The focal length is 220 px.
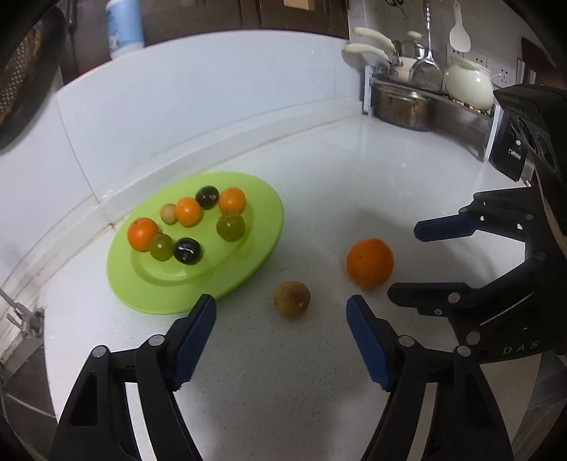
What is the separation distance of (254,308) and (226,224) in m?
0.086

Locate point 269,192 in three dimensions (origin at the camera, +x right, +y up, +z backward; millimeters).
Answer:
(-13, 56, -253)

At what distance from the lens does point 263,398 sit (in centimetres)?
12.2

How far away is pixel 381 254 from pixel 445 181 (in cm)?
27.4

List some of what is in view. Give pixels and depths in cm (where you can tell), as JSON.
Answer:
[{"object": "green plate", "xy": [262, 220], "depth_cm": 22.7}, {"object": "small brown fruit", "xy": [291, 300], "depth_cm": 15.1}, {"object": "orange", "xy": [369, 261], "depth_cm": 15.6}, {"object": "dish rack", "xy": [465, 105]}]

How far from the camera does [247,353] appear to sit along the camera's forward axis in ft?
0.480

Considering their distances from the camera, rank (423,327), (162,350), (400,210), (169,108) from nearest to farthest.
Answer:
(162,350) → (423,327) → (400,210) → (169,108)

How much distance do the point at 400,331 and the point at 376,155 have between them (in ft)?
1.055

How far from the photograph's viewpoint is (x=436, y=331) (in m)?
0.136

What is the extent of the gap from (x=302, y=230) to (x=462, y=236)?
0.526ft

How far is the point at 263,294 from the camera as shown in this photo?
0.182 m

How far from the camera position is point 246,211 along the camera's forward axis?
0.248 metres

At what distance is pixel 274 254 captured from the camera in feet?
0.696

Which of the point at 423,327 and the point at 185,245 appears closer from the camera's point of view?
the point at 423,327

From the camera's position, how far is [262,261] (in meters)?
0.183

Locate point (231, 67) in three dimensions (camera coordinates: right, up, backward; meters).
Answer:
(-0.087, 0.301, -0.287)

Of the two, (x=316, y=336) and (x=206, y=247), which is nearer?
(x=316, y=336)

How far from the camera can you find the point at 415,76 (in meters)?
0.371
